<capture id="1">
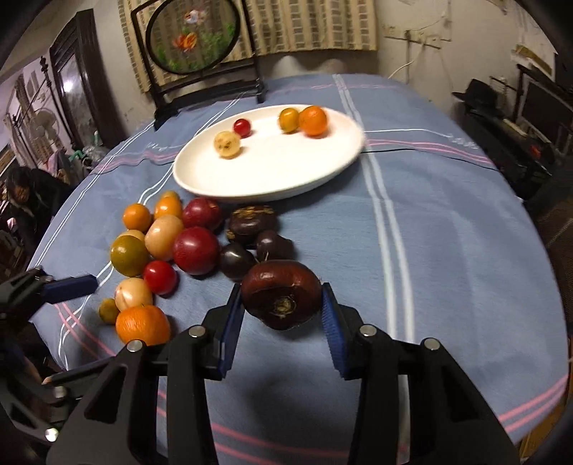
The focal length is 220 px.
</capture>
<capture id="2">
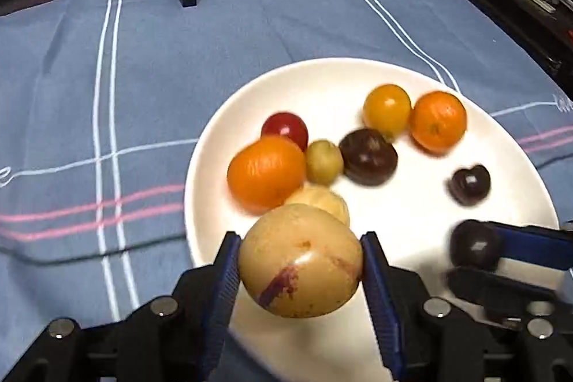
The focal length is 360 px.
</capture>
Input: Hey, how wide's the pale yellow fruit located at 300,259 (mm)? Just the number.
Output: 37
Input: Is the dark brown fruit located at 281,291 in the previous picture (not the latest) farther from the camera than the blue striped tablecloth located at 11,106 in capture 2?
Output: nope
